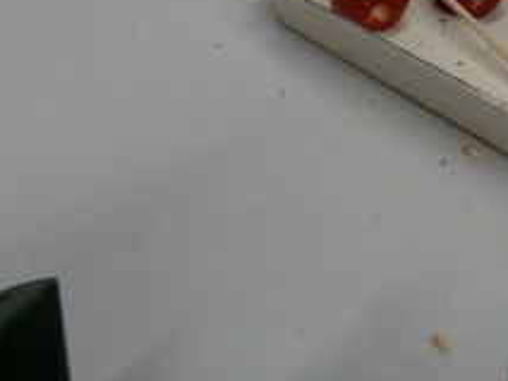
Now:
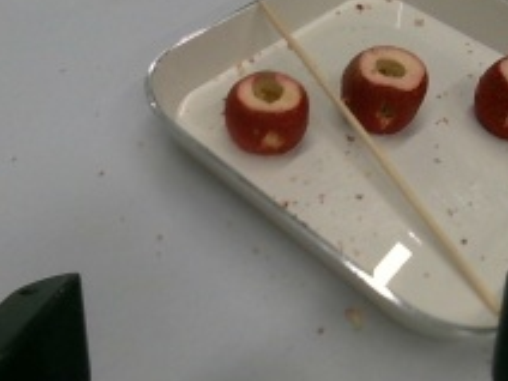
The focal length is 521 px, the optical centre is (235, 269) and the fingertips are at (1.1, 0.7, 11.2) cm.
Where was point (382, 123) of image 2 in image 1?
[474, 3]
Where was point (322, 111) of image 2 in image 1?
out of view
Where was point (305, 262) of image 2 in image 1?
[418, 112]
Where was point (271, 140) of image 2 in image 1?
[378, 13]
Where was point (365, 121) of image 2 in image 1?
out of view
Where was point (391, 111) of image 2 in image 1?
out of view
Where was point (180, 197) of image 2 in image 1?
[295, 64]
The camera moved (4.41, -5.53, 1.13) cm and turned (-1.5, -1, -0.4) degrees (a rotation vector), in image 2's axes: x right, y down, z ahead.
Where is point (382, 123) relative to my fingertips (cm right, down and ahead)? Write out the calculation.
Match in image 1: (474, 3)
Lens distortion: small
Corrected for the turn = (474, 3) rotated by (1.5, 1, 0.4) degrees = (490, -15)
Shift in y = -15 − 123 = -138 px
Pixels from centre = -15 − 269 = -284 px
Depth = (focal length × move down − pixels from centre × move ahead) ÷ shift = (521 × (-5.53) − (-284) × 1.13) ÷ (-138) = (-2881.13 − (-320.92)) ÷ (-138) = -2560.21 ÷ (-138) = 18.6 cm
Right of the camera = (x − centre x) × depth ÷ focal length = (382 − 235) × 18.6 ÷ 521 = 5.2 cm
Down from the camera = (y − centre y) × depth ÷ focal length = (123 − 269) × 18.6 ÷ 521 = -5.2 cm
Offset = (right, down, depth) − fingertips = (5.2, -5.2, 18.6) − (1.1, 0.7, 11.2) = (4.1, -5.9, 7.4) cm
Would closing now pinch that exact spot? no
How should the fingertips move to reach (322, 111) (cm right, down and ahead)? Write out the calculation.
Match in image 1: out of view, so can't triangulate
Depth ≈ 19.5 cm
Right of the camera = (x − centre x) × depth ÷ focal length = (322 − 235) × 19.5 ÷ 521 = 3.3 cm
Down from the camera = (y − centre y) × depth ÷ focal length = (111 − 269) × 19.5 ÷ 521 = -5.9 cm
Offset = (right, down, depth) − fingertips = (3.3, -5.9, 19.5) − (1.1, 0.7, 11.2) = (2.2, -6.6, 8.3) cm
Would closing now pinch that exact spot? no
